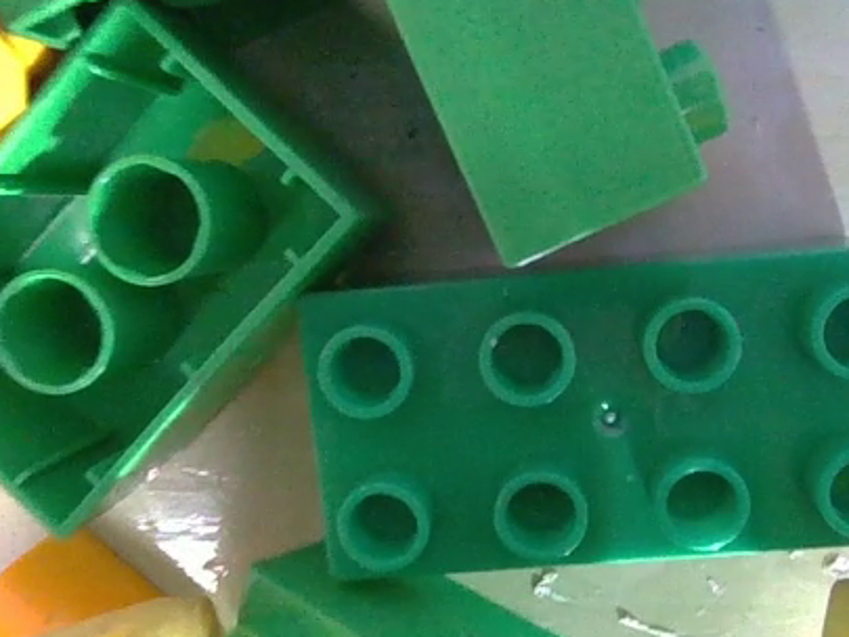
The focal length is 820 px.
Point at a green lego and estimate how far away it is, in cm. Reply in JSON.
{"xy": [642, 411], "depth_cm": 8.3}
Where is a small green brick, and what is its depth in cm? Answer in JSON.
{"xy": [135, 298], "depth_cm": 8.6}
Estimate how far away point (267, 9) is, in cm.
9.4
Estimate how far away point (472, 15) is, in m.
0.068
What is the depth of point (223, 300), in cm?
9.2
